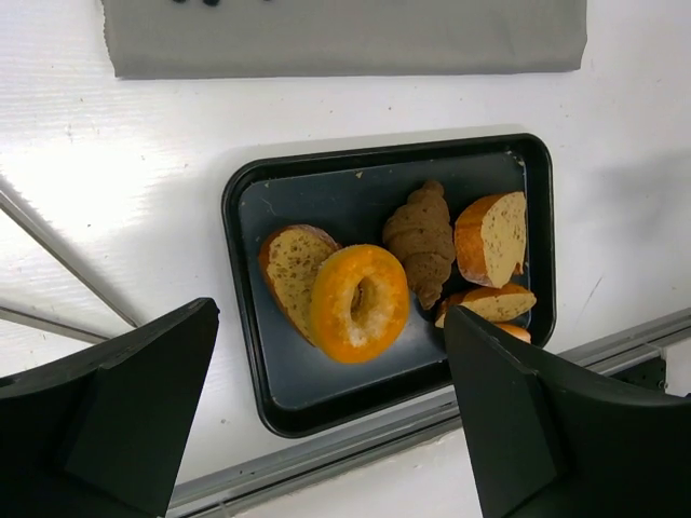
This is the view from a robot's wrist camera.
> Figure out the distance from the fingertips to the slice at x=490, y=227.
A) 153 mm
B) 272 mm
B
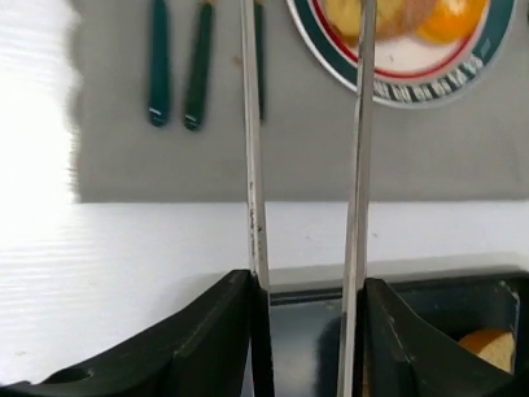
> Figure out the distance from the fingertips to the plate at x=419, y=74.
A) 139 mm
B) 290 mm
B
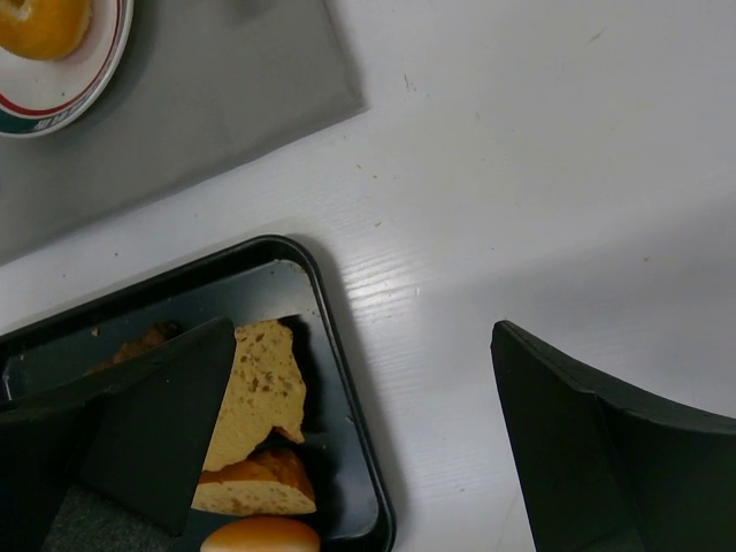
> Figure out the distance from the fingertips to the plate at x=44, y=94.
A) 393 mm
B) 553 mm
C) 778 mm
A
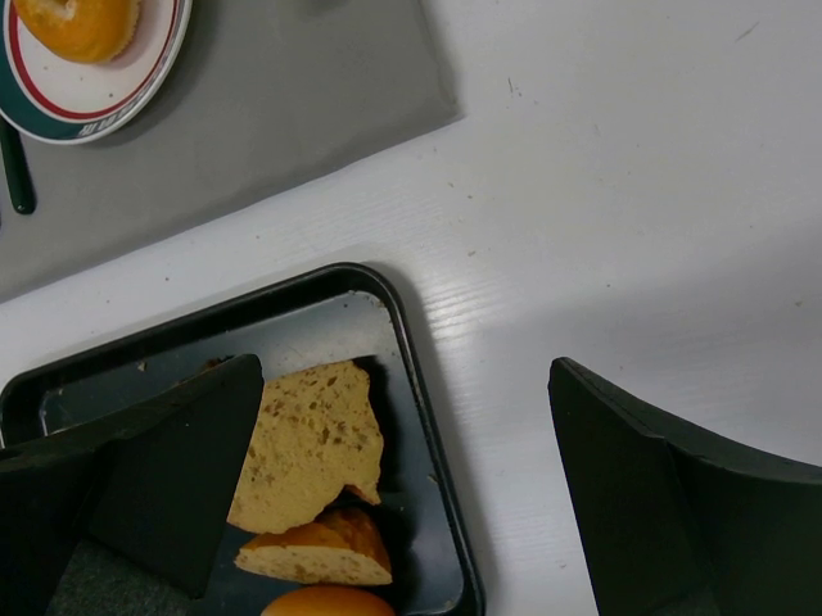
> Figure out the distance from the fingertips to the slice at x=338, y=548.
A) 565 mm
B) 315 mm
C) 176 mm
D) 98 mm
C
